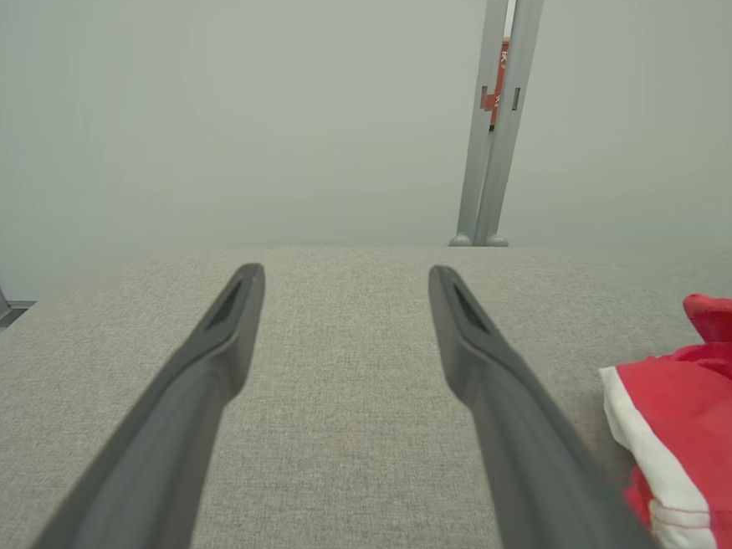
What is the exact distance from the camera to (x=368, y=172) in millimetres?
714

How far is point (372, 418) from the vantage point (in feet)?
0.84

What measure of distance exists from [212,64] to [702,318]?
670 millimetres

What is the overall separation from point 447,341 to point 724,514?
139mm

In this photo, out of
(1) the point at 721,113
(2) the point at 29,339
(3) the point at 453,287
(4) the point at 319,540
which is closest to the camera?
(3) the point at 453,287

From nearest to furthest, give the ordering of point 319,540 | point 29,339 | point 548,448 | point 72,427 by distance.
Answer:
point 548,448
point 319,540
point 72,427
point 29,339

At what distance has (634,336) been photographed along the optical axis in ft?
1.07

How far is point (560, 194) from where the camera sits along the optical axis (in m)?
0.74

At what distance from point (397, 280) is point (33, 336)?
12.73 inches

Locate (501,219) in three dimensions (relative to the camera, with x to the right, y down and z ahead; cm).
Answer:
(24.7, -10.2, 77.1)

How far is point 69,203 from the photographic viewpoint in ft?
2.36

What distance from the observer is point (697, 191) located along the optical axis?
746 millimetres

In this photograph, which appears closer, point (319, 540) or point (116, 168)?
point (319, 540)

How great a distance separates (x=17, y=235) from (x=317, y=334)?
79.9 centimetres

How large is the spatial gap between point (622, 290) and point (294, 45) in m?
0.54

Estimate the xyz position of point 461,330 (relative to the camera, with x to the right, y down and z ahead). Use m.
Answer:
(0.020, 0.012, 0.091)

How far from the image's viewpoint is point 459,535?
20.4cm

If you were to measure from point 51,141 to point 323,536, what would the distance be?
0.79m

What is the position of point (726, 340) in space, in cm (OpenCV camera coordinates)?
(21.6, 3.9, 25.9)

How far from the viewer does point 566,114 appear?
0.67m

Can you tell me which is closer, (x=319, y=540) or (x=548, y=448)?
(x=548, y=448)

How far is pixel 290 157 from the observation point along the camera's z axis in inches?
27.31
